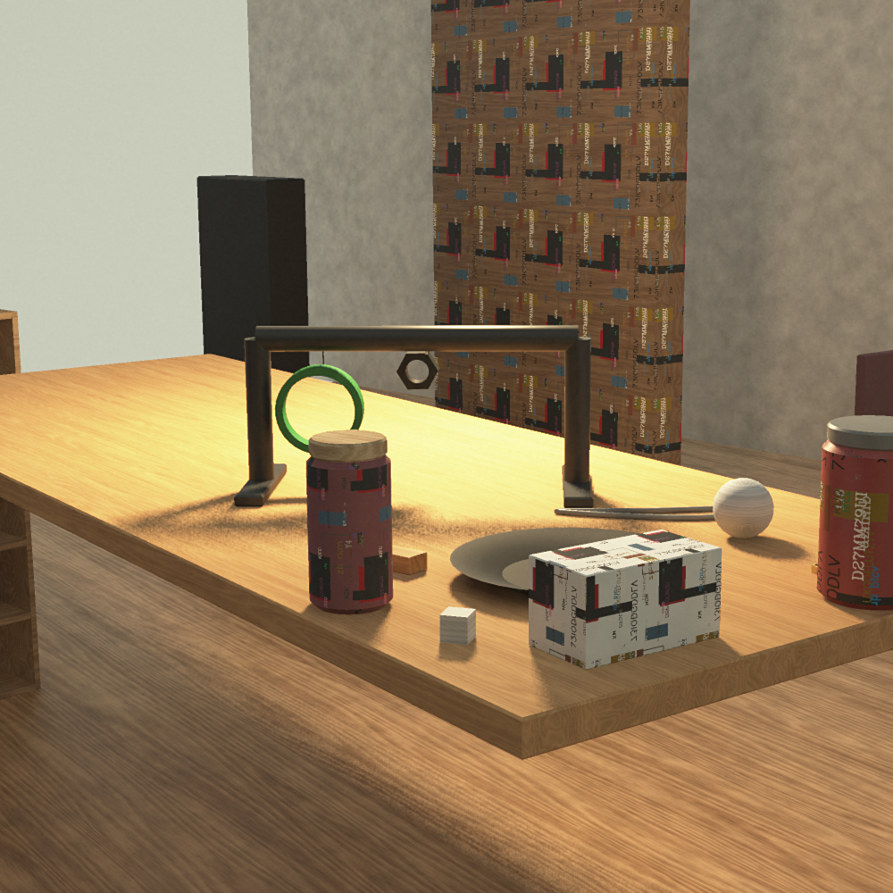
Q1. How far apart, point to point, are the cube at (457, 625) and the ball at (743, 508) (m)? Reply in plain English.
A1. Best guess: 0.39 m.

Q2. Is the camera closer to the ball at (743, 508) than to the box at (623, 597)? Reply YES or NO.
A2. NO

Q3. Kindly provide the distance between the box at (623, 597) and the spot at (355, 348). Answer in m. Reply in plain English.
A3. I get 0.61 m.

Q4. How far does the camera sit from the spot at (378, 482) (m)? Reply in plain English.
A4. It's 1.28 m away.

Q5. How much distance lies between the spot at (378, 482) and the spot at (313, 555), point to point (m)? Reply in plain English.
A5. Close to 0.08 m.

